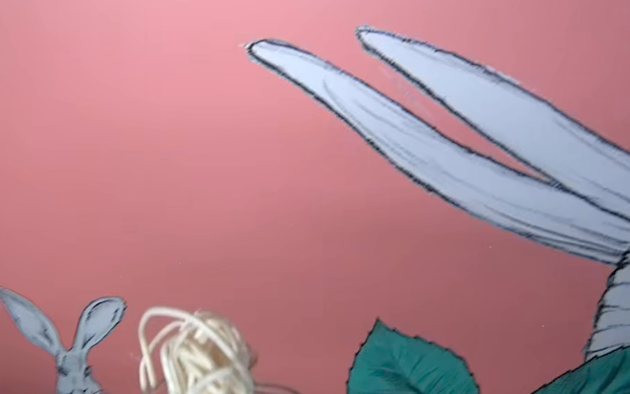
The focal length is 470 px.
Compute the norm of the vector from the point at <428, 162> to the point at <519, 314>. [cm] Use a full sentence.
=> In the real scene, the point at <428, 162> and the point at <519, 314> are separated by 19.2 centimeters, point to point.
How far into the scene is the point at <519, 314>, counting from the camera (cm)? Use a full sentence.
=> The distance from the camera to the point at <519, 314> is 55.1 centimeters.
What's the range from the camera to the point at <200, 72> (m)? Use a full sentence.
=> The depth of the point at <200, 72> is 0.421 meters.
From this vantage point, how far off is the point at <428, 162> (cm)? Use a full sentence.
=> The depth of the point at <428, 162> is 47.2 centimeters.
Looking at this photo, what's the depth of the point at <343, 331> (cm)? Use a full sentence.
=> The camera is separated from the point at <343, 331> by 55.6 centimeters.
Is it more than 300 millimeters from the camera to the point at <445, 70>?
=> Yep.
